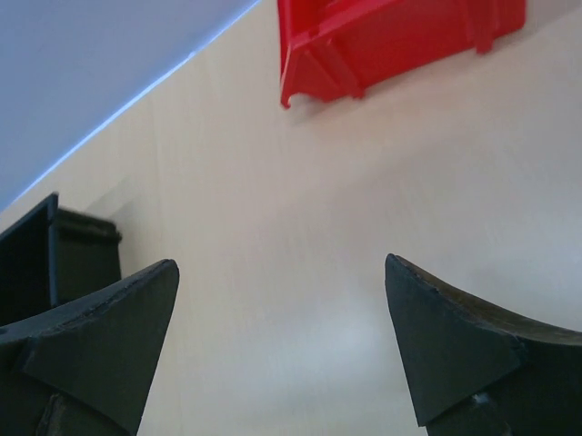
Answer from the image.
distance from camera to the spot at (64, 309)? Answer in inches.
Roughly 3.6in.

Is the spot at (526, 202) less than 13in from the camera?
Yep.

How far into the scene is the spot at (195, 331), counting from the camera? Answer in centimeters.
Roughly 31.7cm.

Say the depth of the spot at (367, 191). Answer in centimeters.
Roughly 26.2cm.

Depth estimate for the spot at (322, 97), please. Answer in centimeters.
Roughly 29.1cm.

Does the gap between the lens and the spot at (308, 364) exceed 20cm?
Yep.

